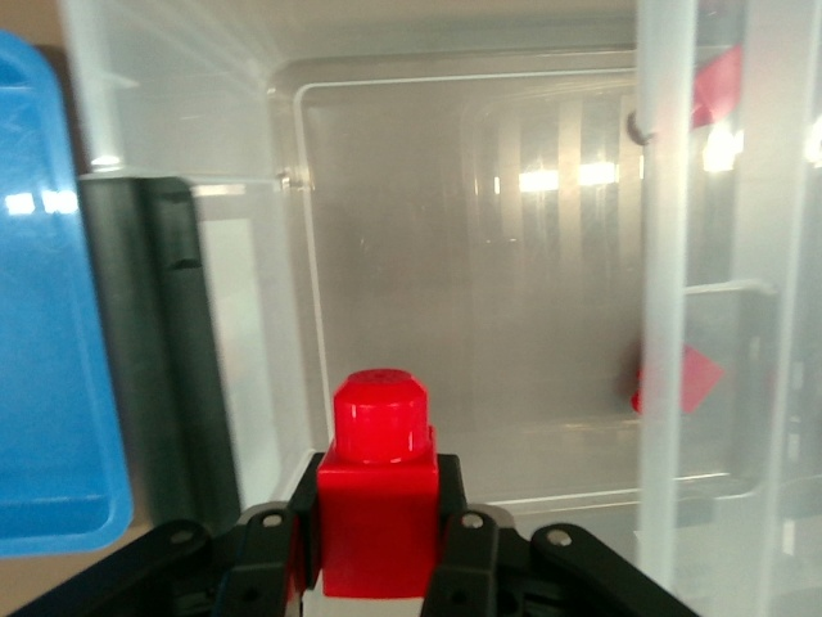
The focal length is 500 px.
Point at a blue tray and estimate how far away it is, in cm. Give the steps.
Pixel: (64, 478)
Opposite edges: (66, 126), (66, 550)
Apparent size = 550 - 126 = 424 px
Physical size ≈ 28.2 cm
Depth = focal length · physical size / apparent size = 500 · 28.2 / 424 = 33.3 cm
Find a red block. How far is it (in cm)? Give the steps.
Pixel: (378, 476)
Opposite edges: (319, 483), (438, 483)
Apparent size = 438 - 319 = 119 px
Physical size ≈ 3.1 cm
Depth = focal length · physical size / apparent size = 500 · 3.1 / 119 = 13.0 cm
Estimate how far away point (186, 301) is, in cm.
17.1
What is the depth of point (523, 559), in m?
0.110
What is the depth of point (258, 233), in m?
0.329
